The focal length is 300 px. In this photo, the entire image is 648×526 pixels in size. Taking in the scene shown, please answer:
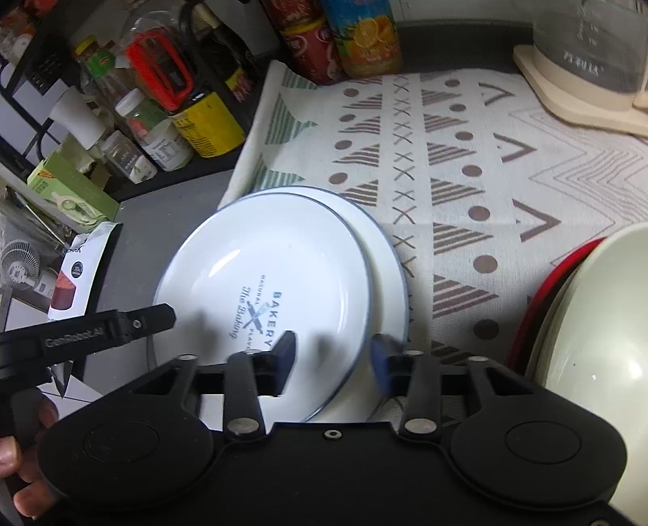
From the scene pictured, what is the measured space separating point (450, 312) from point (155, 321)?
0.195 m

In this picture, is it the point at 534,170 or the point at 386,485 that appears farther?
the point at 534,170

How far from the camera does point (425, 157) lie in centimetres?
25.5

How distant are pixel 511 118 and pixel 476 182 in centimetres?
10.3

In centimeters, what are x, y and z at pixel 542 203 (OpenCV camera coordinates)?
(17.3, -5.3, 20.2)

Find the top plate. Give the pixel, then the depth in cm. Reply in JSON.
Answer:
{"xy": [263, 279], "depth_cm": 19.9}

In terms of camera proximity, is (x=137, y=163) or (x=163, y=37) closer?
(x=163, y=37)

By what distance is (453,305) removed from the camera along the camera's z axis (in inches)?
7.69

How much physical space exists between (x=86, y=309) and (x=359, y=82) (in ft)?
1.643

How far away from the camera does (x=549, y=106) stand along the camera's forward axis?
0.222 m

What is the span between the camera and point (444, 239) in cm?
21.7

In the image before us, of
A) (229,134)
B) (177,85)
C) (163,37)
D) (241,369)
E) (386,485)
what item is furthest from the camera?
(229,134)

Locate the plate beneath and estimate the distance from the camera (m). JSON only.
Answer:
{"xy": [391, 275], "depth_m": 0.169}

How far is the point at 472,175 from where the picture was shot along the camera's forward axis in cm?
23.3

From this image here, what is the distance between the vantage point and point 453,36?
0.977 feet

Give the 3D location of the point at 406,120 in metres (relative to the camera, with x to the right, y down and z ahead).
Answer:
(0.076, -0.153, 0.282)

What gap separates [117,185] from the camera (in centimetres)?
41.8

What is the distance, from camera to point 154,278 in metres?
0.309

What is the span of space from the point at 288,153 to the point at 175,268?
17.6 centimetres
